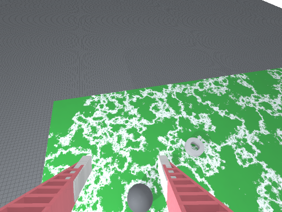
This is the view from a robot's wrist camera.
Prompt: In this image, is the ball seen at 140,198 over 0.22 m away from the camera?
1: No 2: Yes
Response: 2

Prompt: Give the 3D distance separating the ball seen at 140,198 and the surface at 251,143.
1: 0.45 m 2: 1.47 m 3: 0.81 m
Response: 1

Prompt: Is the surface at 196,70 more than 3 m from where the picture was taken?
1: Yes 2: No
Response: 2

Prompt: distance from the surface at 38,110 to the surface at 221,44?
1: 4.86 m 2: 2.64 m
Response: 2

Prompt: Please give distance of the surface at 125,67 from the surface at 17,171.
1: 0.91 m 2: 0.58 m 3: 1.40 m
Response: 3

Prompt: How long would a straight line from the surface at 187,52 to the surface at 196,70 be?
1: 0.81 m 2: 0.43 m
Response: 2

